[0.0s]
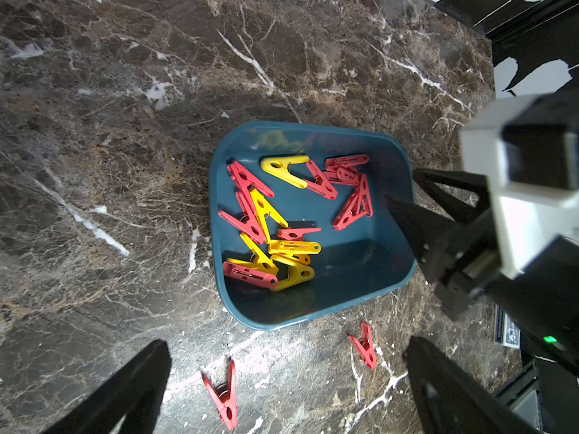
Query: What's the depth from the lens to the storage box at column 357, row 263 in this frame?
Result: 12.9 in
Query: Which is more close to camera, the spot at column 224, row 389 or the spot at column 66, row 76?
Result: the spot at column 66, row 76
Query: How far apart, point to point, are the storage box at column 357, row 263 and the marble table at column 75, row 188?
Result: 12.1 in
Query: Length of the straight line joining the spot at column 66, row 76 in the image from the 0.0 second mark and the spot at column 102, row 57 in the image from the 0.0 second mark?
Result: 1.3 in
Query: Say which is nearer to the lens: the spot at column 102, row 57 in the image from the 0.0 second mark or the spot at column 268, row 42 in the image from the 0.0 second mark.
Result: the spot at column 102, row 57 in the image from the 0.0 second mark
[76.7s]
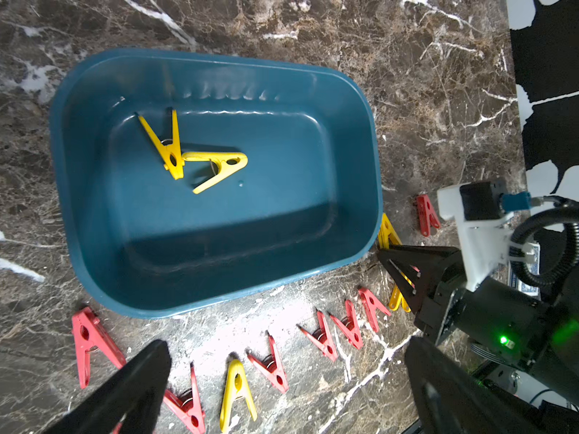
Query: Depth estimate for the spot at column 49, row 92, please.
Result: 7.2 in
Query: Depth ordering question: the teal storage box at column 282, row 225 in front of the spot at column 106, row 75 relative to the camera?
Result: nope
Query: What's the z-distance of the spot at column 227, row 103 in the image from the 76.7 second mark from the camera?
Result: 9.1 in
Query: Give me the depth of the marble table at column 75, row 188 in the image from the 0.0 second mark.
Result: 7.6 in
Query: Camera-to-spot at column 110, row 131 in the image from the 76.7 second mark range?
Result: 7.8 in
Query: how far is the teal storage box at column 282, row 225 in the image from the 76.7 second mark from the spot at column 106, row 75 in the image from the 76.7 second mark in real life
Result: 7.2 in
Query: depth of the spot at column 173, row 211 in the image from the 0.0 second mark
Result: 9.0 in
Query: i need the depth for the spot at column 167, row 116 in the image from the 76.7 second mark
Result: 8.5 in
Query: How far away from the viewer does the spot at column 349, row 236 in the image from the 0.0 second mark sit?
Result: 13.0 in
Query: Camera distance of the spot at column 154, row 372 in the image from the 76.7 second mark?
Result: 3.4 in
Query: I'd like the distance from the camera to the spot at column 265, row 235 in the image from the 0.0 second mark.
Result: 10.1 in
